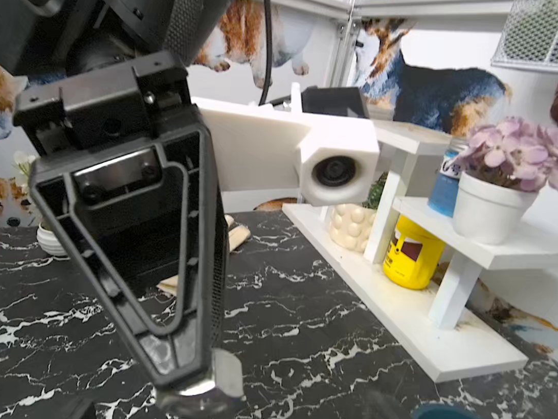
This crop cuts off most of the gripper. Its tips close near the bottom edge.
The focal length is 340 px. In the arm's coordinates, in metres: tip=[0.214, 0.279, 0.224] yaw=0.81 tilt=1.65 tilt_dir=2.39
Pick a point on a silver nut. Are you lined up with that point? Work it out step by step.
Silver nut: pixel (211, 396)
Going straight down, the gripper lands: below the image
Offset right in the image ≈ -0.007 m
Offset up in the image ≈ 0.007 m
Image right, in the arm's axes = (cos(yaw), sin(yaw)) = (cos(0.81), sin(0.81)) = (0.689, 0.724)
Image up, in the arm's axes = (-sin(yaw), cos(yaw)) = (-0.724, 0.689)
Move = offset right · image right + offset up · image up = -0.007 · (0.689, 0.724) + 0.007 · (-0.724, 0.689) = (-0.010, 0.000) m
Target = tip + move = (0.214, 0.279) + (-0.010, 0.000) = (0.204, 0.279) m
Length of the move = √((-0.010)² + 0.000²) = 0.010 m
Lined up (within 0.02 m)? 0.010 < 0.02, so yes
